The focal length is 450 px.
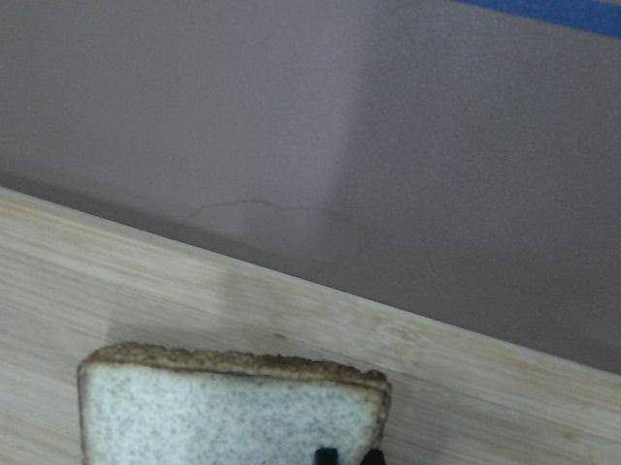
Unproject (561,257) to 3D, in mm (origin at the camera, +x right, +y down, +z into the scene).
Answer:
(89, 9, 160)

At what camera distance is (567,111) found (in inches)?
6.15

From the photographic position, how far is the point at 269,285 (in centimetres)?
16.1

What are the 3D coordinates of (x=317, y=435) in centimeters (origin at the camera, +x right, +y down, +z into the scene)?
(0.2, 6.6, 14.5)

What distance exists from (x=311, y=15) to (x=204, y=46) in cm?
4.3

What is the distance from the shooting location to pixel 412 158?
0.166 m

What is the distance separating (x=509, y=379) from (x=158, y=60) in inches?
6.92

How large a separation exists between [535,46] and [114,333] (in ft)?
0.612

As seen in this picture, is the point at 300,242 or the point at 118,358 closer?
the point at 118,358

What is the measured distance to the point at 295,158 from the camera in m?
0.172

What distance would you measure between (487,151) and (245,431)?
0.418ft

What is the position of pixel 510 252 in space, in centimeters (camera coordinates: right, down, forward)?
(7.2, 0.8, 16.3)

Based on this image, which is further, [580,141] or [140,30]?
[140,30]

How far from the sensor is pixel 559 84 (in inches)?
6.14

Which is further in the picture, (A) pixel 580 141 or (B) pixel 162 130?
(B) pixel 162 130

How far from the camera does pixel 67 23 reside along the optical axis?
0.183 metres

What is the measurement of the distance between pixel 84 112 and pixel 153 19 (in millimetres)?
47

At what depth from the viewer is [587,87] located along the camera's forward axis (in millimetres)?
155

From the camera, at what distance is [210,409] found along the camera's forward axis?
14.6cm

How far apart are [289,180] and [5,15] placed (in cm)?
14.0

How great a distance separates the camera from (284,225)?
0.175 m
